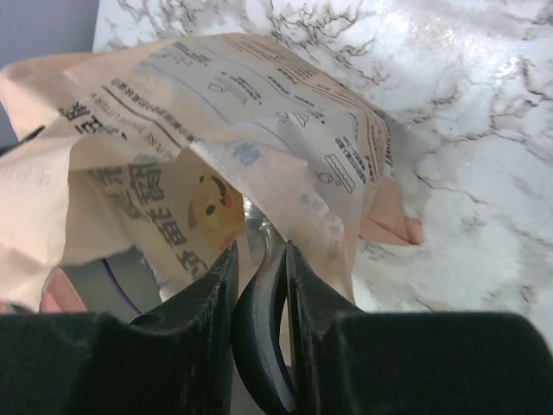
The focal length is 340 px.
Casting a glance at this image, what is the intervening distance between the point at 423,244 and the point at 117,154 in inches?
9.47

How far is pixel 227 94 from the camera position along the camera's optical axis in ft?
0.623

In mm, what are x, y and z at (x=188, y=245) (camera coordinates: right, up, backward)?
(-52, -21, -195)

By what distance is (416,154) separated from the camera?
271 mm

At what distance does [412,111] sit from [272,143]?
5.93 inches

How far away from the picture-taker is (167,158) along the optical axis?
0.508 ft

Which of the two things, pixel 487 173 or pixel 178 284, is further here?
pixel 487 173

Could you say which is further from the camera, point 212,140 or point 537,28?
point 537,28

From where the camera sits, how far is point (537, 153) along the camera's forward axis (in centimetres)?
22.5

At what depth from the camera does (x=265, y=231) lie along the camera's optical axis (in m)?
0.158

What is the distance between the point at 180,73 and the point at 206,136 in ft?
0.186

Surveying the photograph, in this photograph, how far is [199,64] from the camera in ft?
0.679

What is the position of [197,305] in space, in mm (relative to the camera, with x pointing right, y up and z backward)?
(-20, -24, -85)

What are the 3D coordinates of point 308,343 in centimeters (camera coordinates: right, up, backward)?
(0.6, -2.5, -6.4)

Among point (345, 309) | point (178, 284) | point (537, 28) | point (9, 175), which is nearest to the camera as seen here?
point (345, 309)

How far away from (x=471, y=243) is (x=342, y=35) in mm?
200

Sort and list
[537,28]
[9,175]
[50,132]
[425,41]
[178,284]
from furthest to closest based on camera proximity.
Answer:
[425,41] → [537,28] → [178,284] → [50,132] → [9,175]

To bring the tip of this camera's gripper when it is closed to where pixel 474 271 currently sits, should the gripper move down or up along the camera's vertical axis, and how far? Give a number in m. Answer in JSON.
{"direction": "down", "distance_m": 0.029}

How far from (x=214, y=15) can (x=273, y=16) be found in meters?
0.082

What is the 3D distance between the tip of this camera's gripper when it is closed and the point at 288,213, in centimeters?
2.3

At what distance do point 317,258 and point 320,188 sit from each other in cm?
3.8

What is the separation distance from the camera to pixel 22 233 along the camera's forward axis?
113 millimetres

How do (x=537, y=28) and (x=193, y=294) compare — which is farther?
(x=537, y=28)

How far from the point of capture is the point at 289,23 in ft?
1.033

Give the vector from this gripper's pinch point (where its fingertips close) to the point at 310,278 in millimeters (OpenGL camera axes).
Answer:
(16, -2, 44)

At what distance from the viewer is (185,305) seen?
0.280ft

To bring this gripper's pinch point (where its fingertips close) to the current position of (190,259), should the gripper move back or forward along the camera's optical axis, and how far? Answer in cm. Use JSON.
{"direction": "forward", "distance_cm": 4.4}
